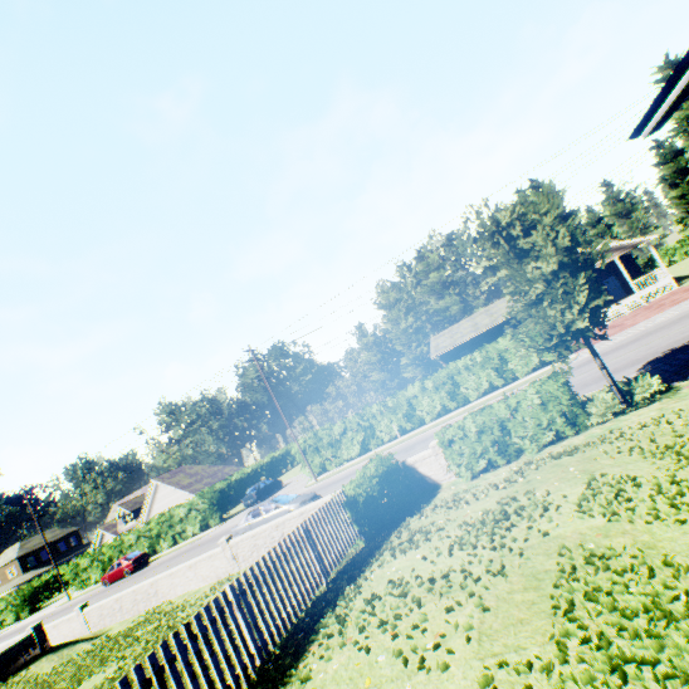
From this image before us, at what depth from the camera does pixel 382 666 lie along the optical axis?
4.20 metres

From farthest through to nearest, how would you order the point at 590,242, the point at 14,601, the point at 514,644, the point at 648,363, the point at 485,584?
the point at 590,242 → the point at 14,601 → the point at 648,363 → the point at 485,584 → the point at 514,644

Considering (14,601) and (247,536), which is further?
(14,601)

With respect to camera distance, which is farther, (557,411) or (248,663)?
(557,411)

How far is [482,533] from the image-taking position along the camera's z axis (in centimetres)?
632

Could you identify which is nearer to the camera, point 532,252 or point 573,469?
point 573,469

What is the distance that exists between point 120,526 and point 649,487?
66346mm

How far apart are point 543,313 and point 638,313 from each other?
987 inches

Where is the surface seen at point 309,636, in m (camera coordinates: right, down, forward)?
(-0.51, 4.43, 5.97)

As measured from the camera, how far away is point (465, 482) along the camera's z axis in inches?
474

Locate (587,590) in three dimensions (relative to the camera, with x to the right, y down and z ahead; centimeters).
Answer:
(238, 240, 375)

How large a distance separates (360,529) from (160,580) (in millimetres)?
12960

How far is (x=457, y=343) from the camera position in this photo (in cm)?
4139

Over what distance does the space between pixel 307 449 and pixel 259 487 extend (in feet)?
29.7

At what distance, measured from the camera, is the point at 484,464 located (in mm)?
11850

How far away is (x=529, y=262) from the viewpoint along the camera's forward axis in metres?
10.8

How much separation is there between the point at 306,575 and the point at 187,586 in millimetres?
13133

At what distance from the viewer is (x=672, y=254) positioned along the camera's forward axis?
59640mm

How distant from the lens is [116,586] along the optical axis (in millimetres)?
32867

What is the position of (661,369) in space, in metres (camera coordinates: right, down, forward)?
(10.70, 0.85, 13.08)

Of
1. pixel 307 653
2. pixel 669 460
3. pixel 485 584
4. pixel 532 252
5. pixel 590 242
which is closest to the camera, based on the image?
pixel 485 584

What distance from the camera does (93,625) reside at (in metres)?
19.8

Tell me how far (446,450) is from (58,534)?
288ft
